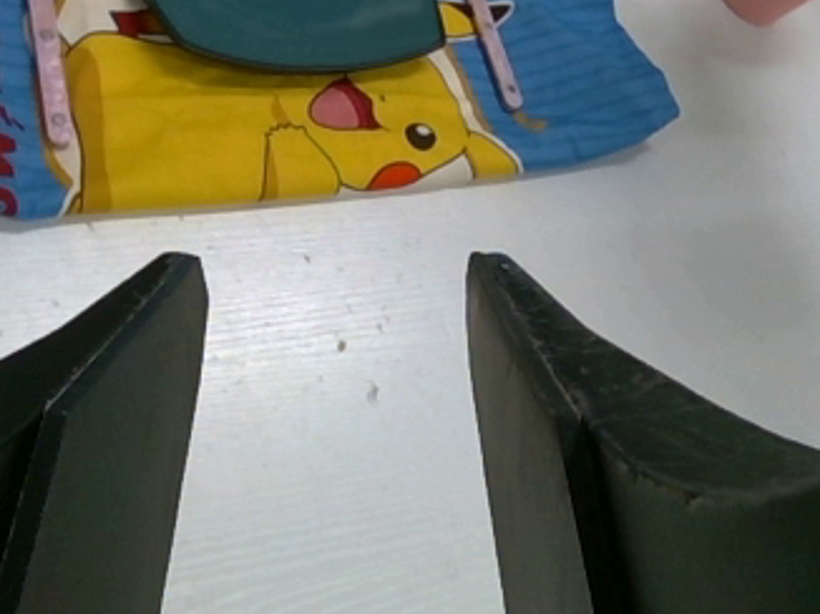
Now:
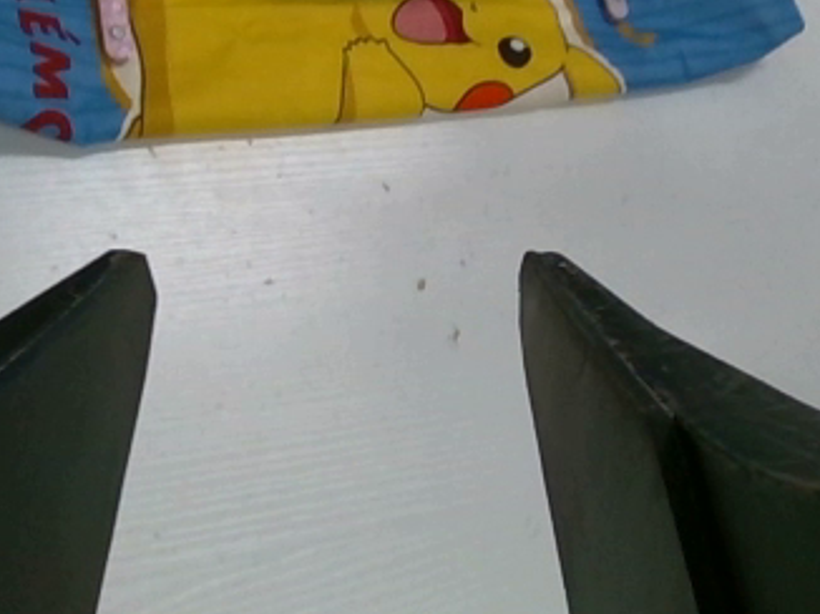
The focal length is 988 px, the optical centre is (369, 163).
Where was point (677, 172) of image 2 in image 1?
[573, 243]
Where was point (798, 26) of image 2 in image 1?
[674, 112]
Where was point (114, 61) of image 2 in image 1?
[56, 145]
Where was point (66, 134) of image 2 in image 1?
[12, 210]
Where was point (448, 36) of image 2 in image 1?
[360, 123]
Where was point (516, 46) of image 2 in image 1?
[422, 131]
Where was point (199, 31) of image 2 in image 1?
[134, 119]
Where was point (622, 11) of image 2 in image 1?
[517, 101]
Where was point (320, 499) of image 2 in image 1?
[251, 545]
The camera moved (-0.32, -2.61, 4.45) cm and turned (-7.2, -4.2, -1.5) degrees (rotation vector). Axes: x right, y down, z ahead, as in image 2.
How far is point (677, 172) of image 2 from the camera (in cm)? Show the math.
Same point in image 1: (573, 243)
Lens distortion: small
Without the rotation = (573, 243) rotated by (7.2, 4.2, 1.5) degrees = (649, 125)
Parallax in y = 125 - 172 = -47 px
Pixels from centre = 125 - 163 = -38 px
Depth = (focal length * move down - pixels from centre * move ahead) / parallax = (988 * (-2.61) - (-38) * 4.45) / (-47) = (-2578.68 - (-169.1)) / (-47) = -2409.58 / (-47) = 51.3 cm
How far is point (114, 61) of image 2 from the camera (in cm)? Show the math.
Same point in image 1: (56, 145)
Lens distortion: small
Without the rotation = (56, 145) rotated by (7.2, 4.2, 1.5) degrees = (133, 14)
Parallax in y = 14 - 61 = -47 px
Pixels from centre = 14 - 163 = -149 px
Depth = (focal length * move down - pixels from centre * move ahead) / parallax = (988 * (-2.61) - (-149) * 4.45) / (-47) = (-2578.68 - (-663.05)) / (-47) = -1915.63 / (-47) = 40.8 cm
